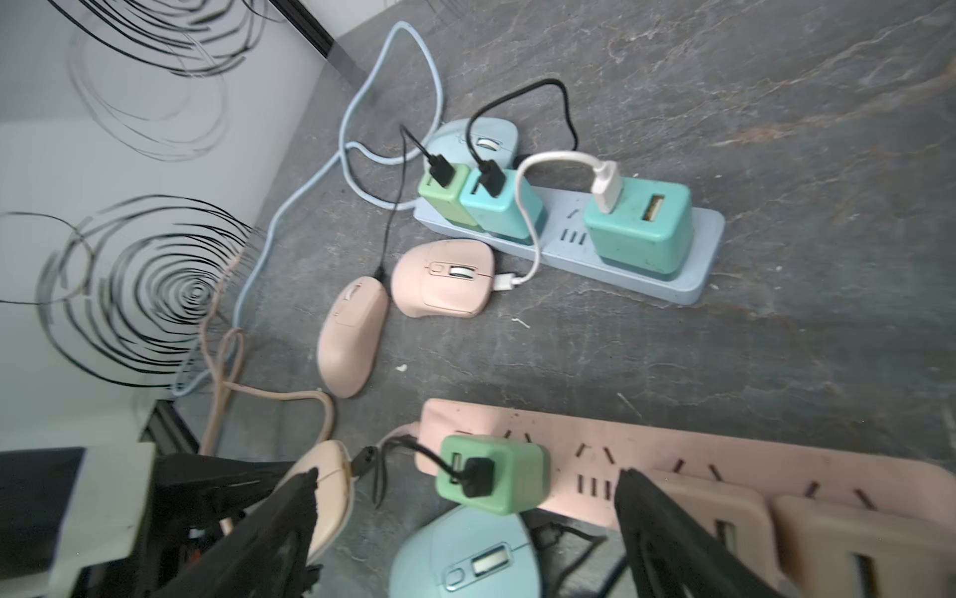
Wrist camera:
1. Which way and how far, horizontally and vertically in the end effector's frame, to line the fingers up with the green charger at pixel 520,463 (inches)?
right 0.9, down 1.5
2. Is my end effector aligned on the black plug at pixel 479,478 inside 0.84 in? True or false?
false
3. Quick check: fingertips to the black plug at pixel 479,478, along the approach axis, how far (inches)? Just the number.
1.2
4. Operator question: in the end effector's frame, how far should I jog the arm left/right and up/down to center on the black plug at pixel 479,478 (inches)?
right 0.1, down 1.4
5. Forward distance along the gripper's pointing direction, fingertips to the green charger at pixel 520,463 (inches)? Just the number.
1.5
